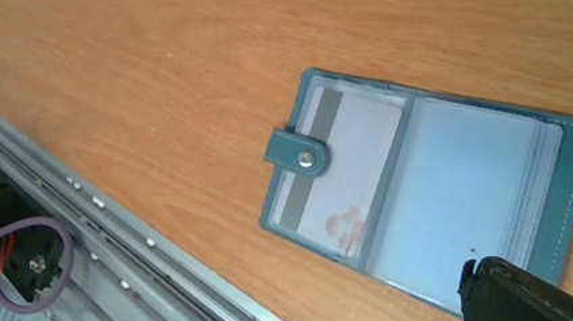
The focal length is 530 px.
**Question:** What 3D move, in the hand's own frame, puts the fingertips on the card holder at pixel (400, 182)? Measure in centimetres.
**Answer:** right: 9.5, down: 8.7, forward: 15.7

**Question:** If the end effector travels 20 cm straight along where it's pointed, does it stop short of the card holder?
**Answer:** no

